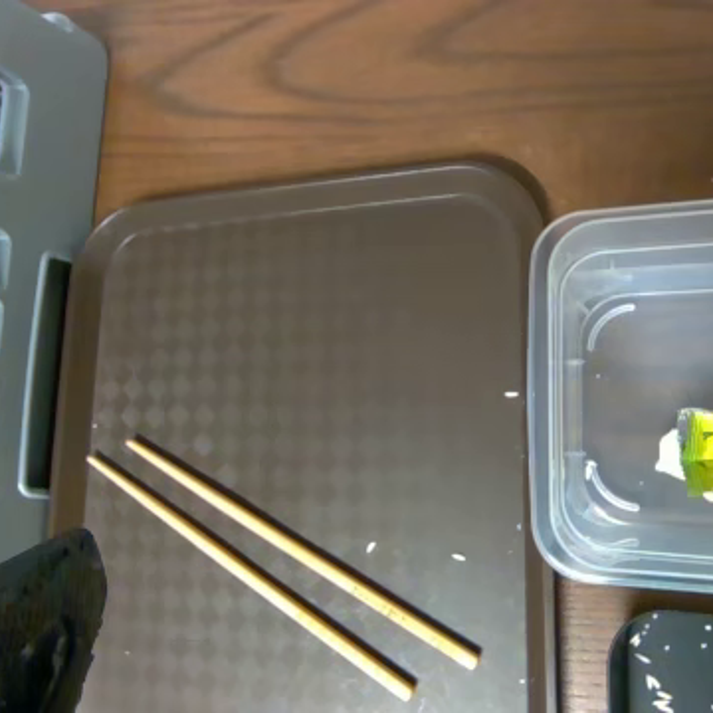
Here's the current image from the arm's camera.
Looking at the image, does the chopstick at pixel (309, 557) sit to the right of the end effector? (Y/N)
N.
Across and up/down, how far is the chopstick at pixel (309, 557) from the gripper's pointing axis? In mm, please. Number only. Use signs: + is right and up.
(-57, -177)
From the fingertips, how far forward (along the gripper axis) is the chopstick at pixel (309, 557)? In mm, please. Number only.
202
